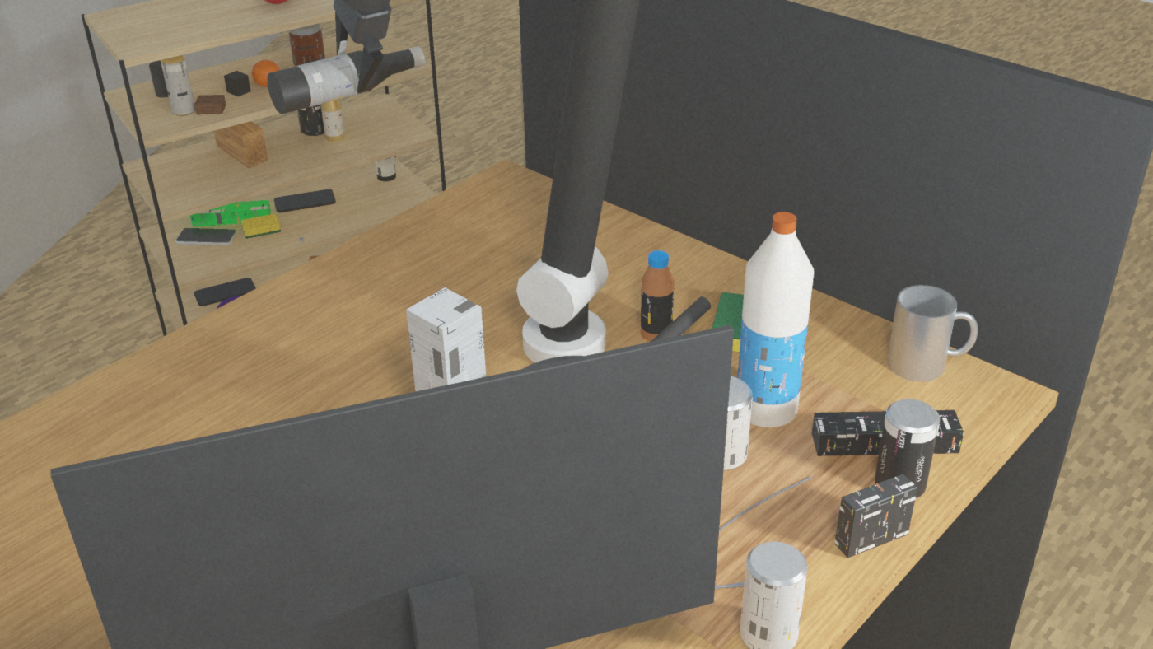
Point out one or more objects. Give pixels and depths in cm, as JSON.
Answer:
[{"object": "box", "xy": [875, 515], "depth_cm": 149.2}]

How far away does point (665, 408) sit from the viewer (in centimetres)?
109.4

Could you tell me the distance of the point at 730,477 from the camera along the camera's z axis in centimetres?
163.6

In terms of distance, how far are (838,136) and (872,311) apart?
0.303 metres

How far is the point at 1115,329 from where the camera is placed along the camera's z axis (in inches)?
135.01

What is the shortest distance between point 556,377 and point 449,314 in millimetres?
572

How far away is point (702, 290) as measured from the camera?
1.999m

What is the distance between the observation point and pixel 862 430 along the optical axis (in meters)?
1.650

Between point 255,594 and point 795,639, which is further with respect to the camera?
point 795,639

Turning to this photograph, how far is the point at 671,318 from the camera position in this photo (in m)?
1.875

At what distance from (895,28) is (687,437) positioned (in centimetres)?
447.1

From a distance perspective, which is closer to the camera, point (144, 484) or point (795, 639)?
point (144, 484)

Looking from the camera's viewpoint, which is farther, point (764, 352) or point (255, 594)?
point (764, 352)

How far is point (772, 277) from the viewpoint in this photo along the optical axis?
62.36 inches

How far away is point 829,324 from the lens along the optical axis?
1916 mm

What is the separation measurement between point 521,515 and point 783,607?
38.5cm

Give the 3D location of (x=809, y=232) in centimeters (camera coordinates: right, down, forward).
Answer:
(38.5, -15.2, 203.8)

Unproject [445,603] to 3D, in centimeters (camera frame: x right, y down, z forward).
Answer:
(-11.7, 24.9, 110.4)
